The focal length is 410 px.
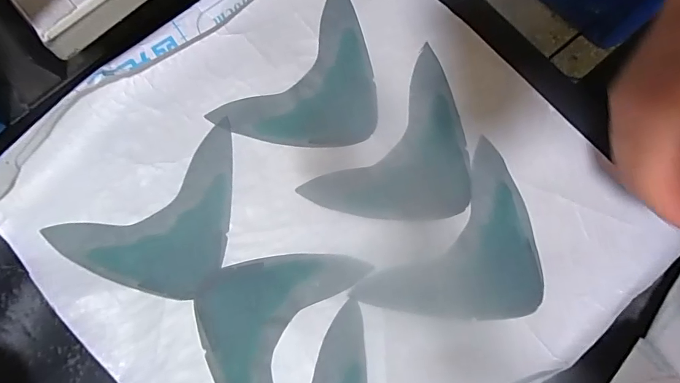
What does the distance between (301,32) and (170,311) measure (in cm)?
27.5

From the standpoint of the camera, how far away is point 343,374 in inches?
13.20

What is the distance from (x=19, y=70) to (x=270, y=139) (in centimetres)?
22.0

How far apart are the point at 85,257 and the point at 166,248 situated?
6.8 centimetres

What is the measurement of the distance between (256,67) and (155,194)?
0.474 feet

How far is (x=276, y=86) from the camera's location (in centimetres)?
37.8

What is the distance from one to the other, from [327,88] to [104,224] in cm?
23.0

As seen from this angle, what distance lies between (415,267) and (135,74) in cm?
29.7

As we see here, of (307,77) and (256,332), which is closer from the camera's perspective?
(256,332)

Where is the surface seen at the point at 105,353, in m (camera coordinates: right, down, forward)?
(-0.190, 0.132, 0.338)

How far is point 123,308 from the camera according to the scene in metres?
0.348

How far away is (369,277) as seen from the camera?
354 millimetres

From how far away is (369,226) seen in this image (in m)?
0.363

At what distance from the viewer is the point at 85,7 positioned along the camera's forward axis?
0.287 m

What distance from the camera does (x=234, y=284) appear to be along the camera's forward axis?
35.4 centimetres

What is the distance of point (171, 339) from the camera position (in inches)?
13.57

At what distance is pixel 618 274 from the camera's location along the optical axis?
1.086ft

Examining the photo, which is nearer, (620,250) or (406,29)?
(620,250)

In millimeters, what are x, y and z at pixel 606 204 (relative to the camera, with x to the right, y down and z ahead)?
(224, 11, 344)

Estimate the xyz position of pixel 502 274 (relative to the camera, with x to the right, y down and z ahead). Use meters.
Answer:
(0.135, 0.069, 0.341)

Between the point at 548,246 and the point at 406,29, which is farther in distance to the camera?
the point at 406,29
